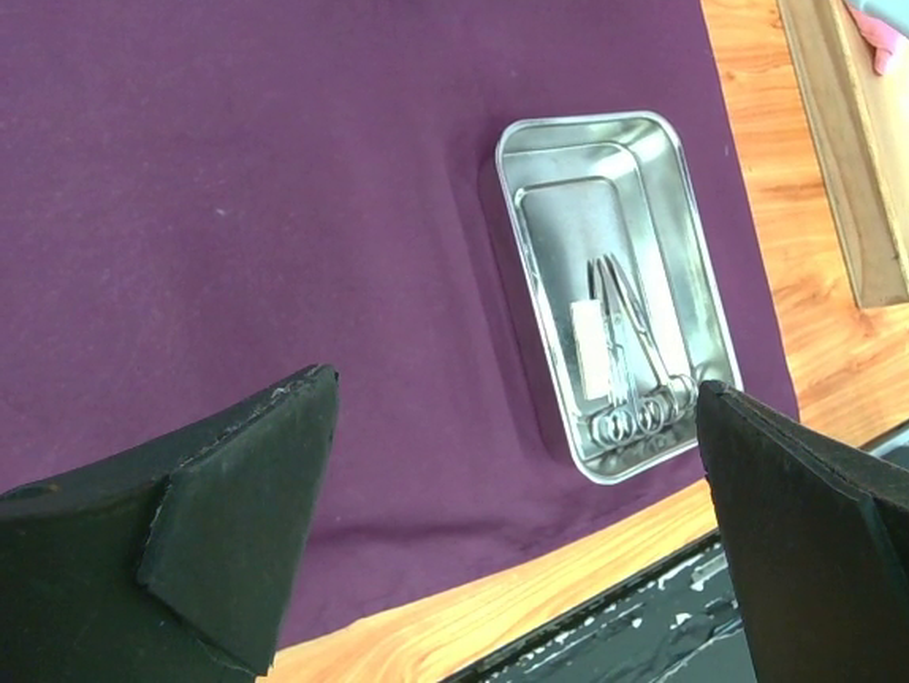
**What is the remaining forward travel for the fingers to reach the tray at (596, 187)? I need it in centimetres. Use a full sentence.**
Only counting the approach direction, the tray at (596, 187) is forward of the fingertip plane by 29.3cm.

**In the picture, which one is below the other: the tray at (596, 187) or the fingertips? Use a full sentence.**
In the picture, the fingertips are below the tray at (596, 187).

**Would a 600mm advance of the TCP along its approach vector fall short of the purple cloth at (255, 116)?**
No

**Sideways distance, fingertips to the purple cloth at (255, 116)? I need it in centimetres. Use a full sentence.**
Centering the tool tip on the purple cloth at (255, 116) calls for a sideways translation of 15.6cm to the left.

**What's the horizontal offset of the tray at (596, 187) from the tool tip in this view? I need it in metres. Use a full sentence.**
Laterally, the tray at (596, 187) lies away from the gripper tips by 0.055m to the right.

